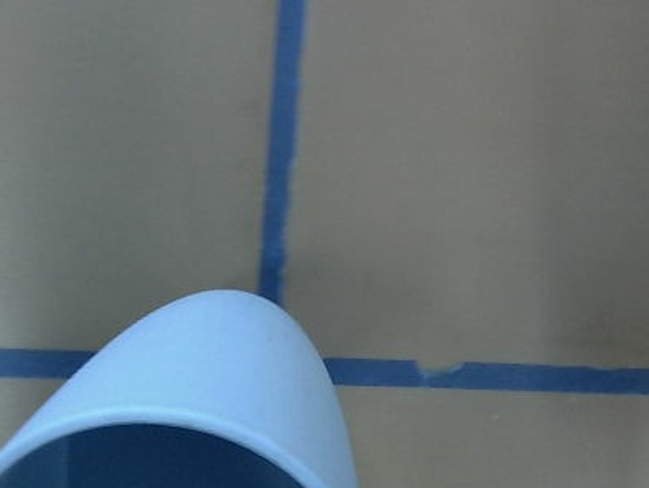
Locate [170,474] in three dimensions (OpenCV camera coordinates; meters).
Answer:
(-0.044, 0.066, 0.209)

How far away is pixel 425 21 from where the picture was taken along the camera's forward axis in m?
0.258

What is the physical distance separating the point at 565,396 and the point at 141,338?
160 millimetres

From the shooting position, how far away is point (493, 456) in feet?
0.863

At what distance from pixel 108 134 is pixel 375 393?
0.125m

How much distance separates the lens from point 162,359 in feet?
0.520

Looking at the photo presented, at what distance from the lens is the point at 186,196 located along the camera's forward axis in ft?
0.816

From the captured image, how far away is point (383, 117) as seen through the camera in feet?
0.842

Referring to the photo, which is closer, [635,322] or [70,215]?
[70,215]

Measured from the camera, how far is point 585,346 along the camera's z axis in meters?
0.267

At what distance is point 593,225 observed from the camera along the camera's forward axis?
267 millimetres

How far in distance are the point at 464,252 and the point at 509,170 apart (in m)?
0.032

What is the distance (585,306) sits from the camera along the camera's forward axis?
0.875 ft

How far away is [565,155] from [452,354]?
8.0 centimetres

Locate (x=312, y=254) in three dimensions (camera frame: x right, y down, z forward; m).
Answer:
(-0.004, 0.004, 0.254)

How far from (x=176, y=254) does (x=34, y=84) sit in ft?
0.234

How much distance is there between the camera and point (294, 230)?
0.253 m

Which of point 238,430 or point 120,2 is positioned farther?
point 120,2

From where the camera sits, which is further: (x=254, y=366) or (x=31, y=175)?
(x=31, y=175)

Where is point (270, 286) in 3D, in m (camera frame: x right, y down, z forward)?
(-0.018, 0.015, 0.253)

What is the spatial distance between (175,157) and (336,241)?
61mm

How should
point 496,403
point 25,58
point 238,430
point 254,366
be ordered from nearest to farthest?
point 238,430 → point 254,366 → point 25,58 → point 496,403

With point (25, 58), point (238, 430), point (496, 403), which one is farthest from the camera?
point (496, 403)
